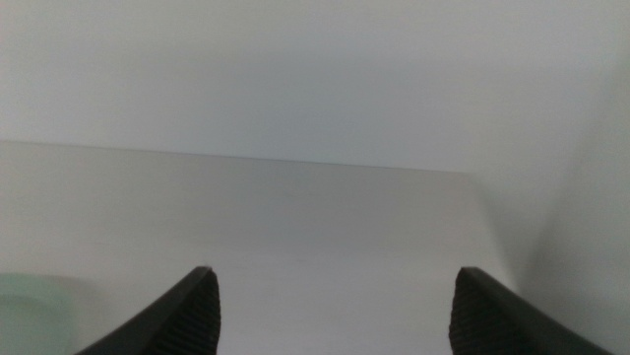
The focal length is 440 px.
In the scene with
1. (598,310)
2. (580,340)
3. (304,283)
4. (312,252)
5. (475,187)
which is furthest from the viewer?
(475,187)

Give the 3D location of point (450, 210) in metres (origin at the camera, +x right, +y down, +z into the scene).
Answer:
(0.191, 0.041, 0.598)

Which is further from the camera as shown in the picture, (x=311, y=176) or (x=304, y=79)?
(x=311, y=176)

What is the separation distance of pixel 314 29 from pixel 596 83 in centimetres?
38.0

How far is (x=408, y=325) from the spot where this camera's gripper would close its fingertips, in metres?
0.341

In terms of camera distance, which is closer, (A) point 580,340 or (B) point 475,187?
(A) point 580,340

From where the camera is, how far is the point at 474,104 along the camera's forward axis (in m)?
0.618

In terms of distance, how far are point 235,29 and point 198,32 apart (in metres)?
0.050

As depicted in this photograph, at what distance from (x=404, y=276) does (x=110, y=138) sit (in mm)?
481

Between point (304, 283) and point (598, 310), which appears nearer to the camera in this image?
point (304, 283)

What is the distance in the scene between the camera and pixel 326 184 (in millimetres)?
638

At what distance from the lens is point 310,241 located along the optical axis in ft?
1.742

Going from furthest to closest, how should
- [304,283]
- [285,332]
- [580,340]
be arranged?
[304,283], [285,332], [580,340]

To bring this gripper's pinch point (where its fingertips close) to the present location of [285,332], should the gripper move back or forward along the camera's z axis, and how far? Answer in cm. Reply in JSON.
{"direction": "forward", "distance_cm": 29.7}

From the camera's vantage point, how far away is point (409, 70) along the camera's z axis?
1.963 ft

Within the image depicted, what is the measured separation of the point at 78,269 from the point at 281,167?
0.308 m

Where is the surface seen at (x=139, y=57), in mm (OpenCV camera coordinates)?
(-232, -167, 612)

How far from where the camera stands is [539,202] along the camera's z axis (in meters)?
0.695

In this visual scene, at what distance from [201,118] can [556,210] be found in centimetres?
56.1

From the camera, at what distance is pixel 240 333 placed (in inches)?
16.25

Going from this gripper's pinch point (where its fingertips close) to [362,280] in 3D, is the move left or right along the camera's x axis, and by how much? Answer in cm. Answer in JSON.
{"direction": "right", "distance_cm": 5.1}

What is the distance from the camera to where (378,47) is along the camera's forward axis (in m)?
0.586

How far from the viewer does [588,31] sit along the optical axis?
1.833ft

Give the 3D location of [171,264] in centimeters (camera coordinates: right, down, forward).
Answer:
(-14.9, 9.3, 48.7)

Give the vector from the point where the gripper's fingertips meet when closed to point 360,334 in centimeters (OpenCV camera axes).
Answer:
(4.2, 11.3, 29.9)

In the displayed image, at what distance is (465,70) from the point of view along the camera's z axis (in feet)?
1.952

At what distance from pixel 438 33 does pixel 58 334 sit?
0.534 m
